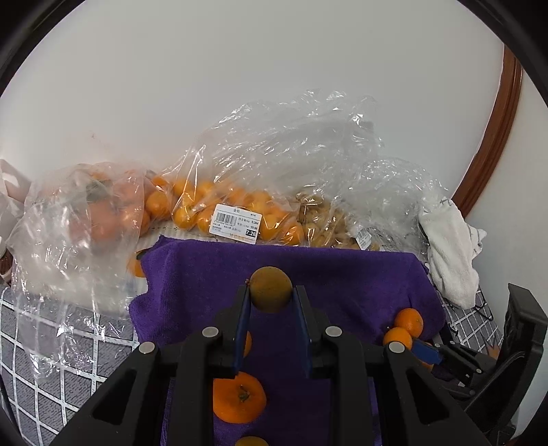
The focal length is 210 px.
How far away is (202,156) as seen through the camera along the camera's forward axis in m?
0.234

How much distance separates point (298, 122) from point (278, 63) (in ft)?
0.294

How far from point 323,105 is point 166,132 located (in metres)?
0.223

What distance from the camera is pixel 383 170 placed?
29.2 cm

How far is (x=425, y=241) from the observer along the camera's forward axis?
33.7 cm

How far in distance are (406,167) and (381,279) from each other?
0.620 feet

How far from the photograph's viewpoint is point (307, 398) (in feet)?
0.467

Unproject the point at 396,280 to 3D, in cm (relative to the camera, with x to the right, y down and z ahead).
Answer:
(17.6, 5.9, 25.3)

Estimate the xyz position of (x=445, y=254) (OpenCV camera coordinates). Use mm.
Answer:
(308, 29, 276)

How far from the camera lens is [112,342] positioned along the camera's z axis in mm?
130

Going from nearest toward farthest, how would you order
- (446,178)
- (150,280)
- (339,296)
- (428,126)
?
1. (150,280)
2. (339,296)
3. (428,126)
4. (446,178)

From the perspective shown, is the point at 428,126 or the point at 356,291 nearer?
the point at 356,291

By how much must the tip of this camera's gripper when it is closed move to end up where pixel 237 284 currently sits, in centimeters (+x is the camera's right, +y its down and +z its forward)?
(-3.2, 1.0, 7.0)

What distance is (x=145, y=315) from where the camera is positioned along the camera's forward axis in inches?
5.28

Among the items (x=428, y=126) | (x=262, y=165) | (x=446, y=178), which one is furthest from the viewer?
(x=446, y=178)

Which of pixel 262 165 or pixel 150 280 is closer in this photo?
pixel 150 280

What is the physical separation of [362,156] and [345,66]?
0.145m

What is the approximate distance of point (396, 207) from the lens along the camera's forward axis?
33.3 centimetres

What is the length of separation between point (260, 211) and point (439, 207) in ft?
1.295

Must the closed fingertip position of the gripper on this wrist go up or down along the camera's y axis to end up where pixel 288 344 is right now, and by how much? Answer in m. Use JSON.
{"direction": "down", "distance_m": 0.063}

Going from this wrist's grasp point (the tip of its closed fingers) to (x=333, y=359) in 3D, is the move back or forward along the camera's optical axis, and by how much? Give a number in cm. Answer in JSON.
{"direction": "back", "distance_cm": 6.4}

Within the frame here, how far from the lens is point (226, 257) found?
197 millimetres

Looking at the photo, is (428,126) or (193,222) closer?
(193,222)

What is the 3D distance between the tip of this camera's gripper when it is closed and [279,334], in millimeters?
75

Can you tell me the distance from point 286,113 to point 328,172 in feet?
0.347

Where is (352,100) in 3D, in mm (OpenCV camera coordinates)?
(124, -210, 253)

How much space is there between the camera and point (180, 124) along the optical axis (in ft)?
0.786
